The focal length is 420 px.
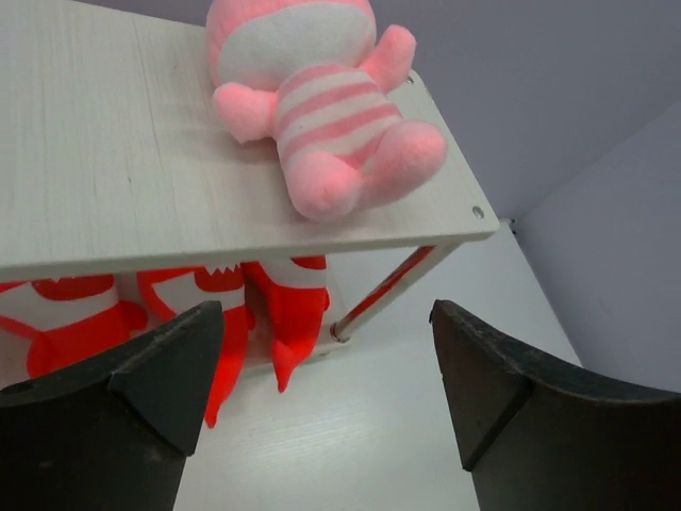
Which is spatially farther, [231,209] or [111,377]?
[231,209]

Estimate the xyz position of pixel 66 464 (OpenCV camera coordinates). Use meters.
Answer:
(-0.044, 0.033, 0.066)

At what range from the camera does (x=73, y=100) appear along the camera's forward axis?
9.41 inches

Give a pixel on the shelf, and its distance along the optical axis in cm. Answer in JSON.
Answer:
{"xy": [97, 159], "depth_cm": 22.7}

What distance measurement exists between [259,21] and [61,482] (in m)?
0.245

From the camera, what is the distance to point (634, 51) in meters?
0.591

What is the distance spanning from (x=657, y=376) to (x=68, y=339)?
93.4cm

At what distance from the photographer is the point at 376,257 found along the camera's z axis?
29.77 inches

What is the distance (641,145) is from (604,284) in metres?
0.276

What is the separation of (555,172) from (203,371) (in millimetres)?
897

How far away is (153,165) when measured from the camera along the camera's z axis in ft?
0.787

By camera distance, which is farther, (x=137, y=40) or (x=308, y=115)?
(x=137, y=40)

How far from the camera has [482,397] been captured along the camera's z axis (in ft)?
0.314

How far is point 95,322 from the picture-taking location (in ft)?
1.267

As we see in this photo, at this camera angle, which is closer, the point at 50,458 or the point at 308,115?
the point at 50,458

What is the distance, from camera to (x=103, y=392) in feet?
0.251

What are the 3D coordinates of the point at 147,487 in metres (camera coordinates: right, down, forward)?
(-0.044, 0.050, 0.092)

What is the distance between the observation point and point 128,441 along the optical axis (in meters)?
0.084
